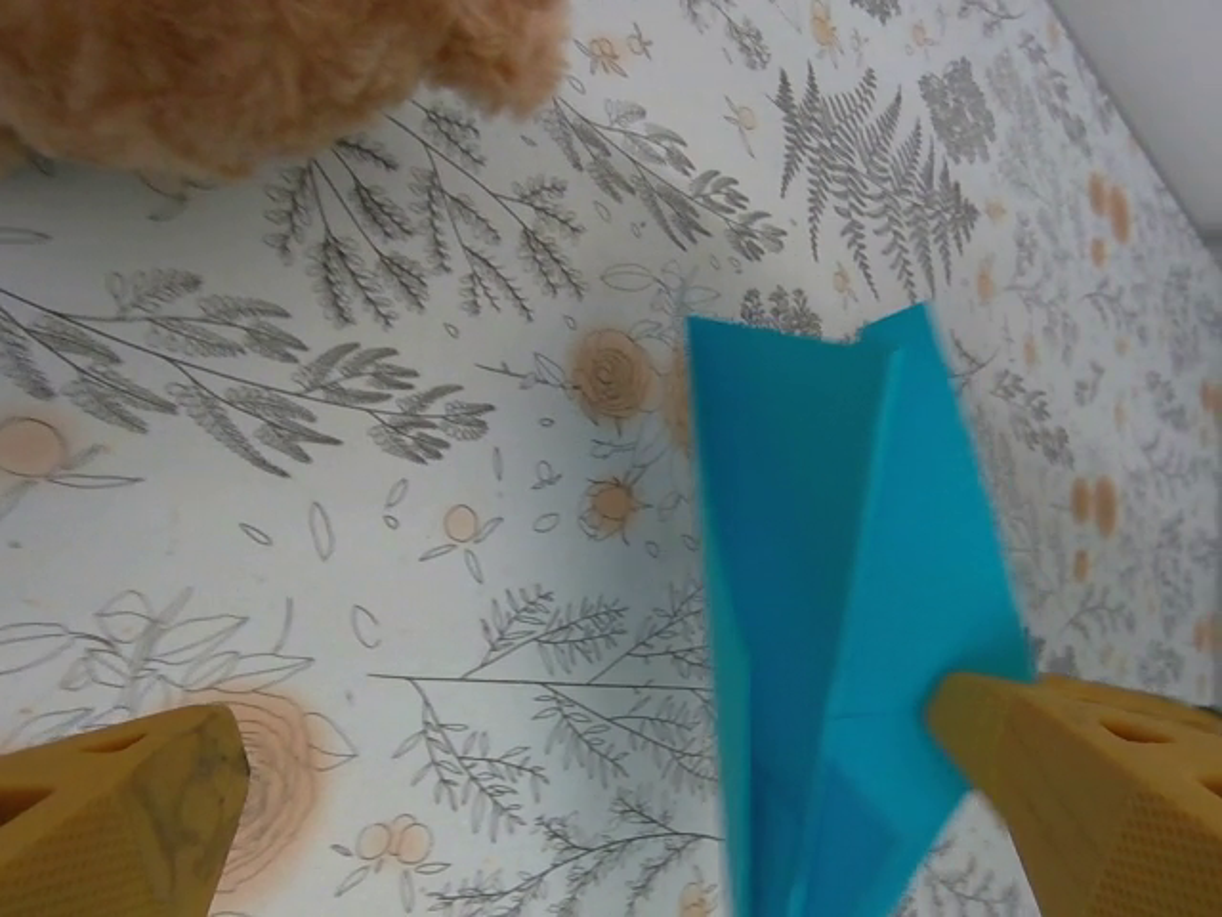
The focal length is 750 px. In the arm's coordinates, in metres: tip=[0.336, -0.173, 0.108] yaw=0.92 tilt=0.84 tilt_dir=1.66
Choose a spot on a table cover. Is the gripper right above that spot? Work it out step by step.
Table cover: at (287, 478)
Going straight down, the gripper lands at: (340, 644)
Error right in the image ≈ -0.013 m
Error up in the image ≈ 0.038 m
Image right, in the arm's axes = (cos(yaw), sin(yaw)) = (cos(0.92), sin(0.92)) = (0.606, 0.796)
Image up, in the arm's axes = (-sin(yaw), cos(yaw)) = (-0.796, 0.606)
Move = error right * image right + error up * image up = -0.013 * (0.606, 0.796) + 0.038 * (-0.796, 0.606) = (-0.038, 0.013) m
New position = tip + move = (0.336, -0.173) + (-0.038, 0.013) = (0.298, -0.160) m
Length of the move = sqrt((-0.038)^2 + 0.013^2) = 0.040 m
Lined up (within 0.02 m)? 0.040 >= 0.02, so no
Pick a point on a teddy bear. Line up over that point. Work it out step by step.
Teddy bear: at (249, 77)
Going straight down, the gripper lands at: (340, 644)
Error right in the image ≈ -0.037 m
Error up in the image ≈ 0.089 m
Image right, in the arm's axes = (cos(yaw), sin(yaw)) = (cos(0.92), sin(0.92)) = (0.606, 0.796)
Image up, in the arm's axes = (-sin(yaw), cos(yaw)) = (-0.796, 0.606)
Move = error right * image right + error up * image up = -0.037 * (0.606, 0.796) + 0.089 * (-0.796, 0.606) = (-0.093, 0.024) m
New position = tip + move = (0.336, -0.173) + (-0.093, 0.024) = (0.243, -0.149) m
Length of the move = sqrt((-0.093)^2 + 0.024^2) = 0.096 m
Already lined up (within 0.02 m)? 0.096 >= 0.02, so no
